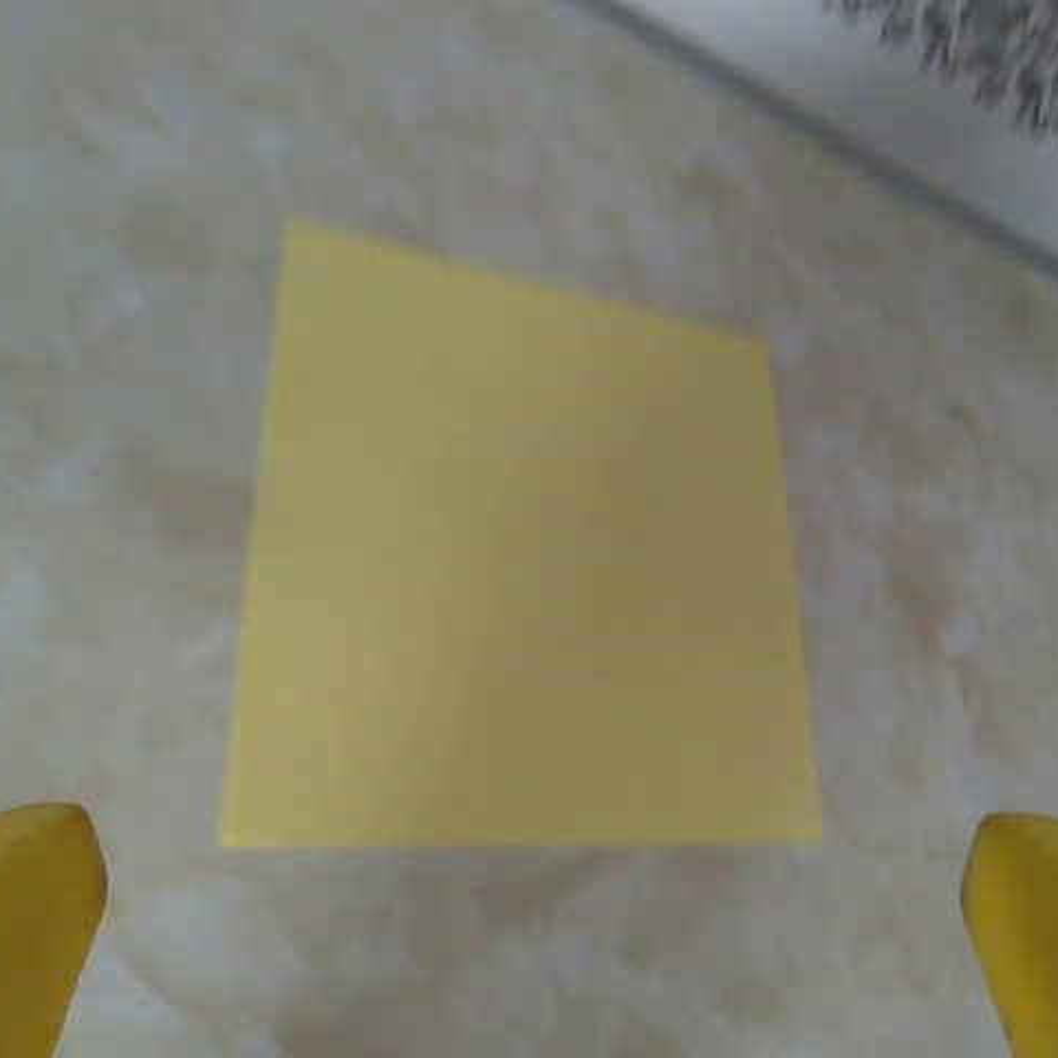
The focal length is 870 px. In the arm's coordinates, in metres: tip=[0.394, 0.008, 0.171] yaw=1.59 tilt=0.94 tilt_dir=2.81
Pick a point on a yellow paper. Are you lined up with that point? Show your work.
Yellow paper: pixel (523, 627)
Where the gripper would land if lowered straight down: (274, 880)
Gap right in the picture ≈ 0.067 m
Gap up in the picture ≈ 0.077 m
Picture right, in the arm's axes = (cos(yaw), sin(yaw)) = (cos(1.59), sin(1.59)) = (-0.019, 1.000)
Picture up, in the arm's axes = (-sin(yaw), cos(yaw)) = (-1.000, -0.019)
Move = gap right * picture right + gap up * picture up = 0.067 * (-0.019, 1.000) + 0.077 * (-1.000, -0.019) = (-0.078, 0.066) m
Target = tip + move = (0.394, 0.008) + (-0.078, 0.066) = (0.316, 0.074) m
Distance to move = sqrt((-0.078)^2 + 0.066^2) = 0.102 m
Lined up (within 0.02 m)? 0.102 >= 0.02, so no
